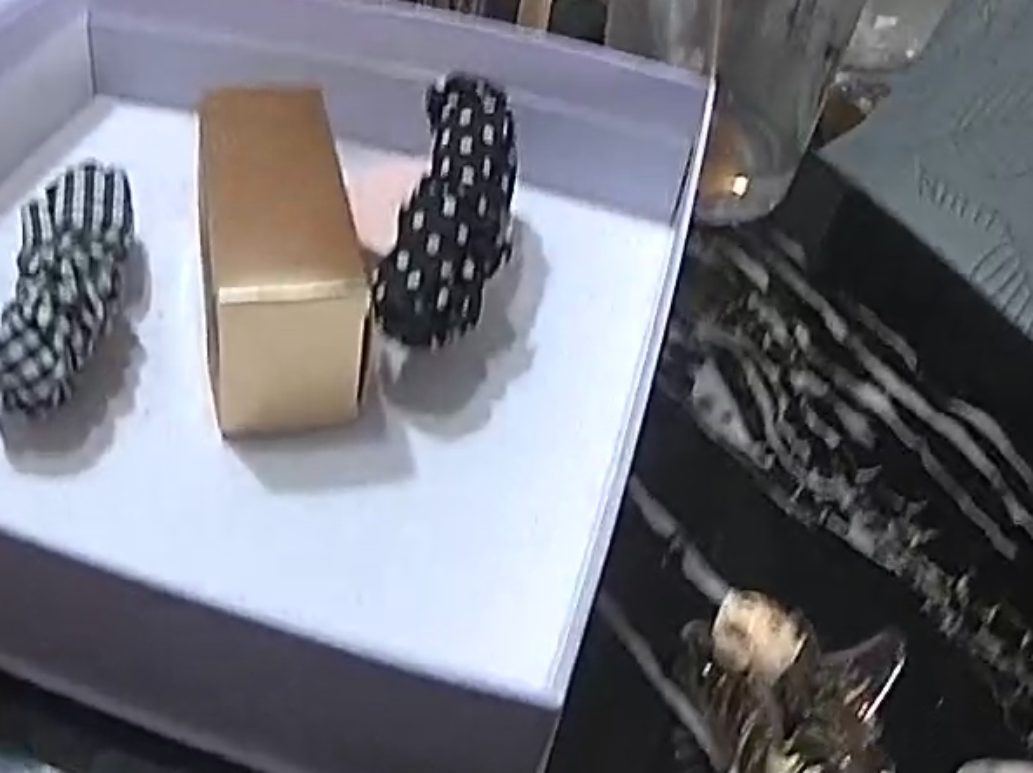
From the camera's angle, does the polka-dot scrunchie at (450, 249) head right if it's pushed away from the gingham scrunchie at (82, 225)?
Yes.

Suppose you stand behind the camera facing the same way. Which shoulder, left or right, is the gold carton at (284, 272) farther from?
Right.

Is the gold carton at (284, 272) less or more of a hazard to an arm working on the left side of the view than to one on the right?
More.

